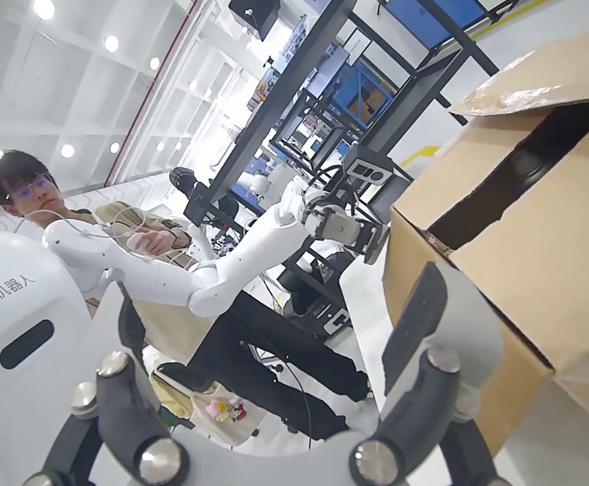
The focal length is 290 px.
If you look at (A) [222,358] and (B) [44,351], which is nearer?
(B) [44,351]

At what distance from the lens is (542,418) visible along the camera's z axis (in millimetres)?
247

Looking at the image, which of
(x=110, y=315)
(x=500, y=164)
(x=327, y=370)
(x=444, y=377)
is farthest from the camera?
(x=327, y=370)

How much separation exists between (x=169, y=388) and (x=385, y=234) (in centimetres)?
131.1

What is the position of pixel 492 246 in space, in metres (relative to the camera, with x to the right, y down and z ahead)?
(0.133, 0.004, 0.196)

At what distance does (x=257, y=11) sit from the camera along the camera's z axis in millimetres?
2646

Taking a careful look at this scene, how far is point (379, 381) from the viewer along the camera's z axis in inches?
16.89

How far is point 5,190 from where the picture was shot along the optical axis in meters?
0.786

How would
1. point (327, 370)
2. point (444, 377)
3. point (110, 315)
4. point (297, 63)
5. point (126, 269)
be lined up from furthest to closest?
point (327, 370) > point (297, 63) > point (126, 269) > point (110, 315) > point (444, 377)

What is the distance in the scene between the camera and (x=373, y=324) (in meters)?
0.539

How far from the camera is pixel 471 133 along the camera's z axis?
1.070 feet

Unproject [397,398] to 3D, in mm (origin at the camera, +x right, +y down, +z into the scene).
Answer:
(26, 41, 75)

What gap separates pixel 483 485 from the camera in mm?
61

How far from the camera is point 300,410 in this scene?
3.360 feet

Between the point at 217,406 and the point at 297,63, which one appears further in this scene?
the point at 217,406

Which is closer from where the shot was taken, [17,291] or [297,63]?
[17,291]

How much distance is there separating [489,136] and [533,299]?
0.205 meters

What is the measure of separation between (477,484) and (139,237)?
3.425 ft

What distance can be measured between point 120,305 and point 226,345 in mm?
941

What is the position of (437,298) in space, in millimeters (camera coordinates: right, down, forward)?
(42, 17, 86)

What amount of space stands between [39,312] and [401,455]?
0.372 m

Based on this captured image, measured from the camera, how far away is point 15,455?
23.2cm

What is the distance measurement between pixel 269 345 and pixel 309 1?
3.064 meters
